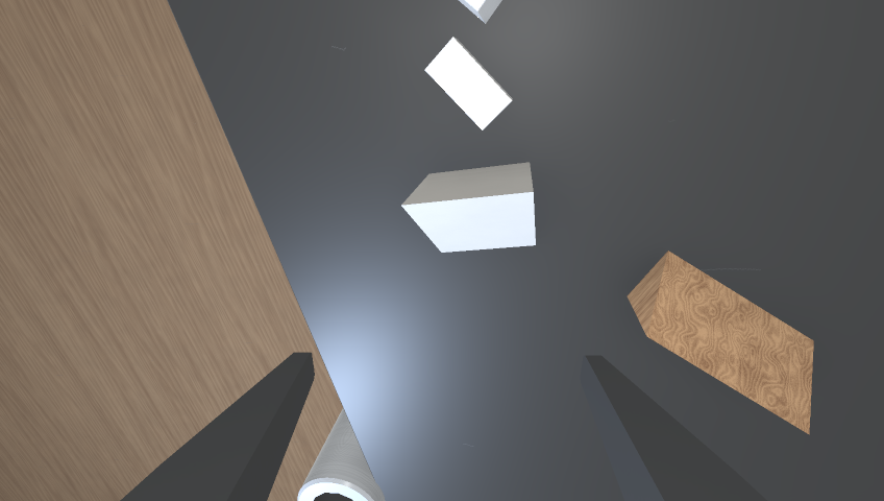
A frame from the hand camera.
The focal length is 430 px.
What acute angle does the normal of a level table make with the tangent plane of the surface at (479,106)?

roughly 90 degrees

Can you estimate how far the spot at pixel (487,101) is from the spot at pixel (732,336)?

roughly 23.1 centimetres

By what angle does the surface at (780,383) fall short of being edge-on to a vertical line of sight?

roughly 39 degrees

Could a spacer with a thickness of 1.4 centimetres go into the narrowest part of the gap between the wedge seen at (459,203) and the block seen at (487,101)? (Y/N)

Y

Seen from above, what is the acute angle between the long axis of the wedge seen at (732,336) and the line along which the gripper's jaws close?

roughly 30 degrees

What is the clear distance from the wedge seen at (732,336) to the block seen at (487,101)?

roughly 15.5 centimetres

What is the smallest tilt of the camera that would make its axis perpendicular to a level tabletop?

roughly 24 degrees

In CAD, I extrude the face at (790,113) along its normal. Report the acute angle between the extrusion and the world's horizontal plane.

roughly 90 degrees

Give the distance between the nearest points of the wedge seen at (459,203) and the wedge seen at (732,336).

roughly 8.0 centimetres

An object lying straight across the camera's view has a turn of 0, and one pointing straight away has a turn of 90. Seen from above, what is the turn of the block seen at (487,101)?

roughly 44 degrees

